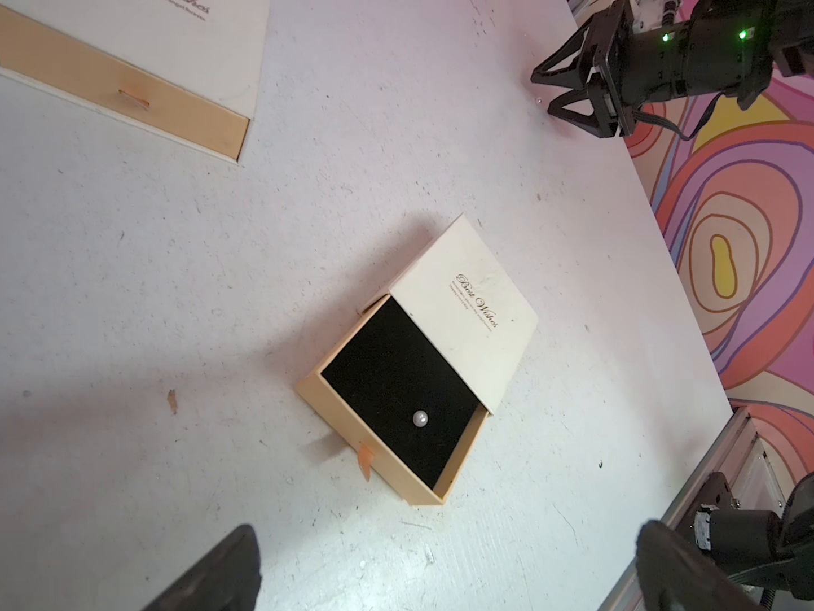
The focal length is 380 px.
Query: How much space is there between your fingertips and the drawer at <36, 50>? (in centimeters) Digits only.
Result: 23.2
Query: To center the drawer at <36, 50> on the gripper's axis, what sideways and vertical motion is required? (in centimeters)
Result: left: 16.2, then up: 11.4
